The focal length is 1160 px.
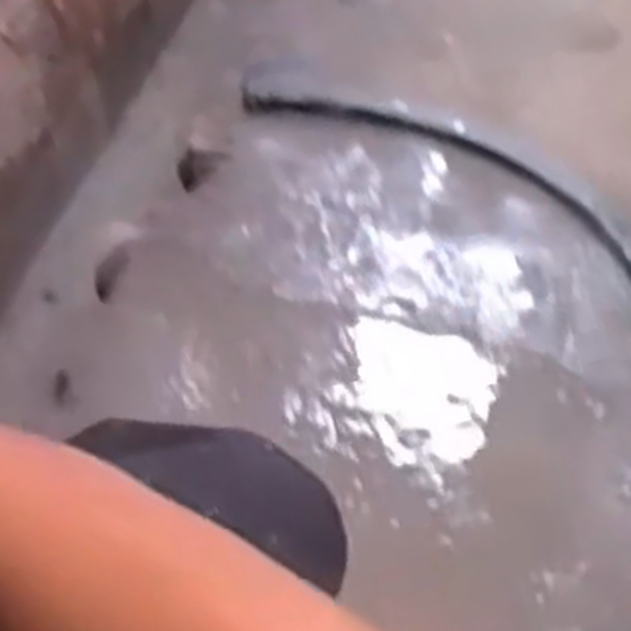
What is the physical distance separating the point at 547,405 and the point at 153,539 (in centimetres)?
74.5

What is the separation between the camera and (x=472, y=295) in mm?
1247

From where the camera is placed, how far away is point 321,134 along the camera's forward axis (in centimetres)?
143.0

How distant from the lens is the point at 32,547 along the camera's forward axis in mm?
450

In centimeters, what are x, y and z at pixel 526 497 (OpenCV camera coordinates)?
(19.4, 16.8, 107.1)

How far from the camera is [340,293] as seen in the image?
4.113ft

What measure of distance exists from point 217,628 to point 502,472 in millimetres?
668

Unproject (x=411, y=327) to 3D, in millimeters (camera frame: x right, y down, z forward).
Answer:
(101, 12, 1214)

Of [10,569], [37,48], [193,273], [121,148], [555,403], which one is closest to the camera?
[10,569]

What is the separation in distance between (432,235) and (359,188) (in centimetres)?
14.1

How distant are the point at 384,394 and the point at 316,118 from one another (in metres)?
0.445

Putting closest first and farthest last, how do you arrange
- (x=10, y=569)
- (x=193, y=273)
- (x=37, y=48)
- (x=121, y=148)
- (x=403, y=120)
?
(x=10, y=569) → (x=193, y=273) → (x=403, y=120) → (x=37, y=48) → (x=121, y=148)

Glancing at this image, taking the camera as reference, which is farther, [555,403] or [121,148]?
[121,148]

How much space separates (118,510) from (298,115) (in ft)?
3.386

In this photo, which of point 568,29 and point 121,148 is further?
point 121,148

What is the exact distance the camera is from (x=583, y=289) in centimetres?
126.6

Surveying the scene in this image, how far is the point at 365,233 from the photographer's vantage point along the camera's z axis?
51.73 inches

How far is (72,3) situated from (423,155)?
22.62 inches

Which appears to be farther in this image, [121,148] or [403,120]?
[121,148]

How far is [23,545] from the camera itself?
0.450 m

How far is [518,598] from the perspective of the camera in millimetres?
1013

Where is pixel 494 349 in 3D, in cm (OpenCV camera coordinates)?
(18.7, 3.6, 120.6)

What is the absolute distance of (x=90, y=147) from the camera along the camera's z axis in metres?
1.800
